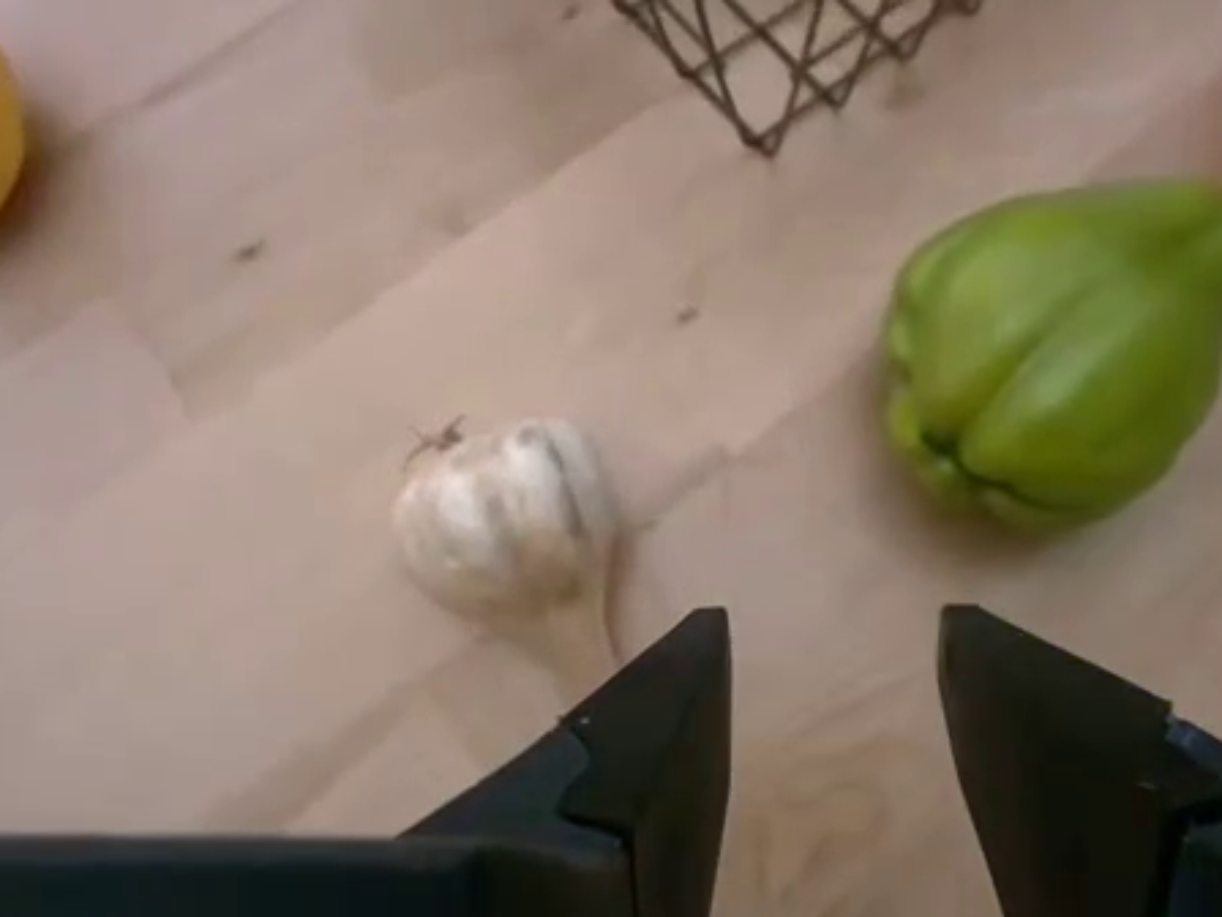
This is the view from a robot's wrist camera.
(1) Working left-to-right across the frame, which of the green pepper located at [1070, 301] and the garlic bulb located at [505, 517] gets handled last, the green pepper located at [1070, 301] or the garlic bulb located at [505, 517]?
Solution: the green pepper
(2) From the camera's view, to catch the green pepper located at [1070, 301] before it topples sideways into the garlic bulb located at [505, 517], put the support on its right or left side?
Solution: left
